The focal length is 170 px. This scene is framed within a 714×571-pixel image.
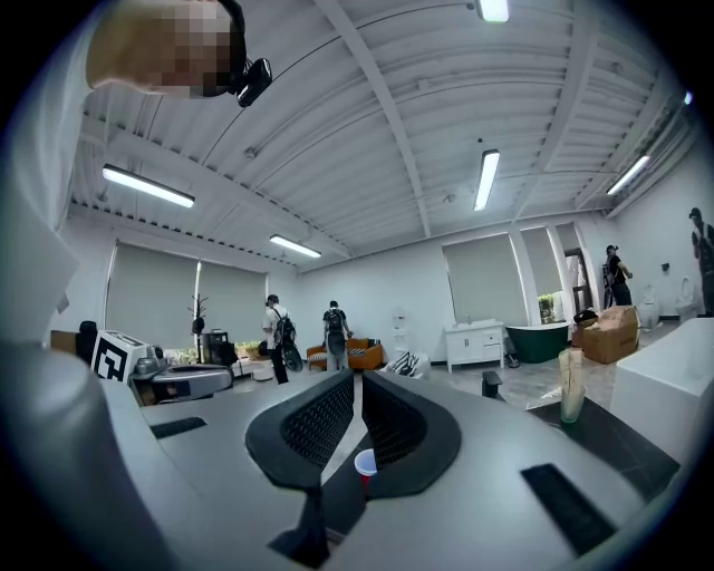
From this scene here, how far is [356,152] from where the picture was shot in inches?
60.78

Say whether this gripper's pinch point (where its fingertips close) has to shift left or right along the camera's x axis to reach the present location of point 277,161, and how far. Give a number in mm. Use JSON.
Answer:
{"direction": "left", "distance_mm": 911}

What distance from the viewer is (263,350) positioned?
347.0 centimetres

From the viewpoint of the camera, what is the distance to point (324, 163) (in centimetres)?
163.9

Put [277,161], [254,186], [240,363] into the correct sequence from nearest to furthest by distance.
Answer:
[277,161], [254,186], [240,363]

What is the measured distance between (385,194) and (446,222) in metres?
1.669

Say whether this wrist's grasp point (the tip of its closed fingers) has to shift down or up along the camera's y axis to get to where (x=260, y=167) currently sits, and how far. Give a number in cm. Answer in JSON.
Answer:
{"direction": "up", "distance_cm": 141.2}

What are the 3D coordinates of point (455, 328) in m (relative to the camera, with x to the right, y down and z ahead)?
(1.709, 0.746, 2.760)

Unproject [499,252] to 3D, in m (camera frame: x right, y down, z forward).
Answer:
(2.915, -0.727, 2.933)

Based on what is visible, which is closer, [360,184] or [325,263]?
[360,184]

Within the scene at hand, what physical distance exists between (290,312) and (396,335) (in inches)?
116.04

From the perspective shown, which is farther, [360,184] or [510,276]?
[510,276]

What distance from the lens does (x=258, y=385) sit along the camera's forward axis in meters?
2.629

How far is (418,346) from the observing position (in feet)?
10.792

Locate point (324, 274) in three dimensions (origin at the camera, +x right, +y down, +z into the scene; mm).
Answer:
(-993, -329, 4503)

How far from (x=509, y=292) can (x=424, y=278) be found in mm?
1814

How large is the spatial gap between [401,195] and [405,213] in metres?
0.511

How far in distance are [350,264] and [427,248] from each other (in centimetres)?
187.9

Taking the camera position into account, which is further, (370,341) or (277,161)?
(370,341)

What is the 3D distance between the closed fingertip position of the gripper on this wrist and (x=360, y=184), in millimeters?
2398

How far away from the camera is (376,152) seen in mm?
1557

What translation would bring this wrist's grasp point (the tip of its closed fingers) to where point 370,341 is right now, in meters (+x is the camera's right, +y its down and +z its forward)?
(0.235, 1.172, 3.551)

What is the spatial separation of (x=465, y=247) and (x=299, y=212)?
3334mm

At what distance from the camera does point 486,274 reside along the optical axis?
118.01 inches

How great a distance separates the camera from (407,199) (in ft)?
7.847

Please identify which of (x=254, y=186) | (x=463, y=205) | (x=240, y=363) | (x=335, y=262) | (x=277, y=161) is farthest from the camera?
(x=335, y=262)

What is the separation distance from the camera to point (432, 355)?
10.348 ft
